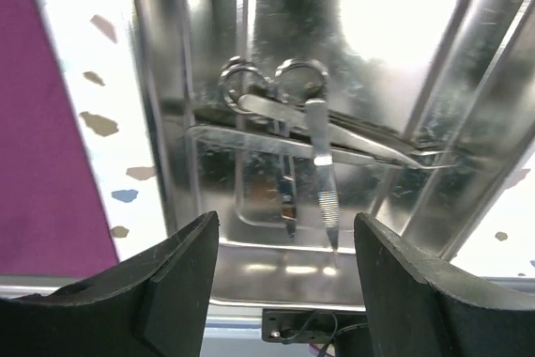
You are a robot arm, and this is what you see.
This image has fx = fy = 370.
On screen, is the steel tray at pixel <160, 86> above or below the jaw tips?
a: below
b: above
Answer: b
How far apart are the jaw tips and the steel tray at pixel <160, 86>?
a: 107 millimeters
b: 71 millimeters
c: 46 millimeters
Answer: b
